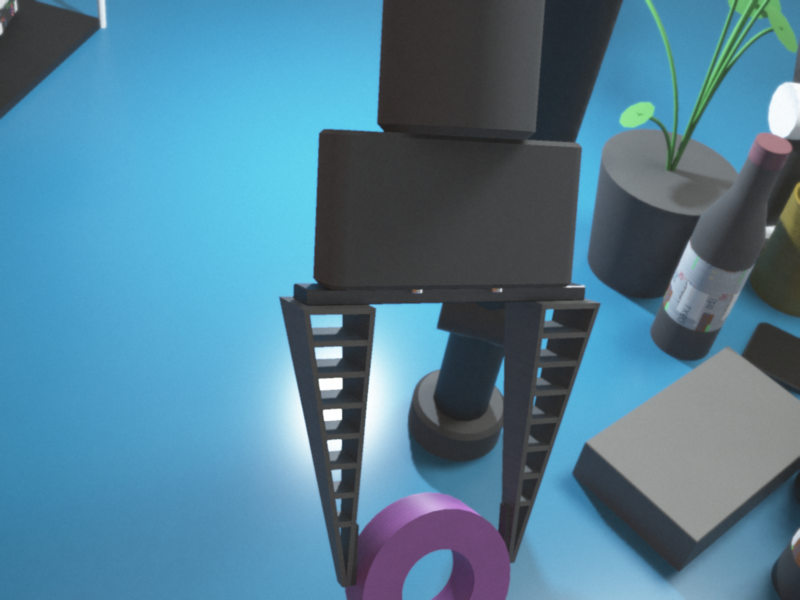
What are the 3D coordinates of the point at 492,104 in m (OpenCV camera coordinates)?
(0.032, -0.068, 0.350)

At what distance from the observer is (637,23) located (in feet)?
4.87

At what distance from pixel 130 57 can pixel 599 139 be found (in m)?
0.57

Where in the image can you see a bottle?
(719, 256)

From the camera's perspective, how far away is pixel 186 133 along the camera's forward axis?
3.652ft

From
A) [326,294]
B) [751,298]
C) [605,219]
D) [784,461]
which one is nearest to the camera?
[326,294]

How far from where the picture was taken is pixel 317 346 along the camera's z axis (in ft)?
1.17

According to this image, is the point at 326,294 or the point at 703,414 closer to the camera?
the point at 326,294

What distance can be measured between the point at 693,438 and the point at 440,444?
0.691 feet

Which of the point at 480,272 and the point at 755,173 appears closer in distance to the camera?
the point at 480,272

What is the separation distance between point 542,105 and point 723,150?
2.476 ft

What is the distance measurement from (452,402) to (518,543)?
15.44 inches

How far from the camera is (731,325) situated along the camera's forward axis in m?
1.01

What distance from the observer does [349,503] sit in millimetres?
383

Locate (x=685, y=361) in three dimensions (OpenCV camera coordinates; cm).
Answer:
(27.3, 5.9, 96.5)

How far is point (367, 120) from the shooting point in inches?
46.72

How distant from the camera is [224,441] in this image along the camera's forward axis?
0.81 m

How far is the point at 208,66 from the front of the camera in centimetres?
122.2
